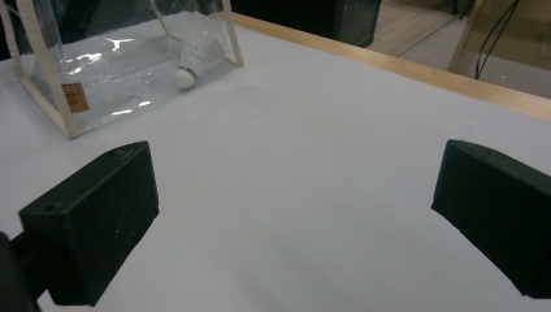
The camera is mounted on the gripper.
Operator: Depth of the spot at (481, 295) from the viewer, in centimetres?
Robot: I'd say 18.0 cm.
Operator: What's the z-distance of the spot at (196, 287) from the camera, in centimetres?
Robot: Approximately 19.0 cm.
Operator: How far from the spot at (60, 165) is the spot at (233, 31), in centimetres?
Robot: Just about 27.1 cm.
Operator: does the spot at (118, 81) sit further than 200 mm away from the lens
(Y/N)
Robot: Y
